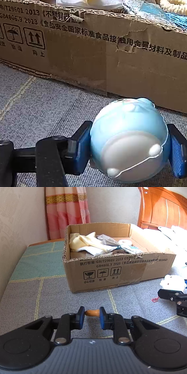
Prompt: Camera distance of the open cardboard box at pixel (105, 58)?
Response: Approximately 18.8 centimeters.

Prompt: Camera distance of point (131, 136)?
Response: Approximately 10.6 centimeters.

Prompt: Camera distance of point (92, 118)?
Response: Approximately 20.7 centimeters.

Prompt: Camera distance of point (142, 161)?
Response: Approximately 10.7 centimeters.

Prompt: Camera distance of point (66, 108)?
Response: Approximately 21.2 centimeters.

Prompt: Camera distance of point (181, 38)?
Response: Approximately 14.9 centimeters.

